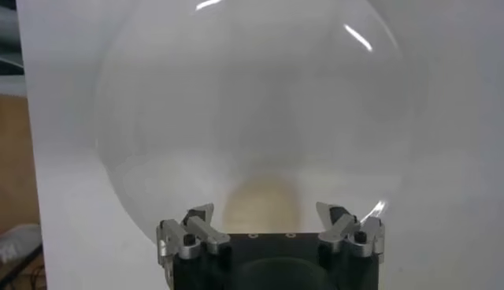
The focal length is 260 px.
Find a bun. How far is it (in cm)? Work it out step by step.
Pixel: (261, 203)
Opposite edges: (226, 204), (299, 204)
Size in pixels = 299 - 226 = 73 px
Physical size ≈ 7.8 cm
Distance from the camera = focal length * physical size / size in pixels = 260 * 7.8 / 73 = 27.8 cm
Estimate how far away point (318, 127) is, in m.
0.27
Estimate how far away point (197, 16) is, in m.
0.25
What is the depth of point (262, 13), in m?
0.26
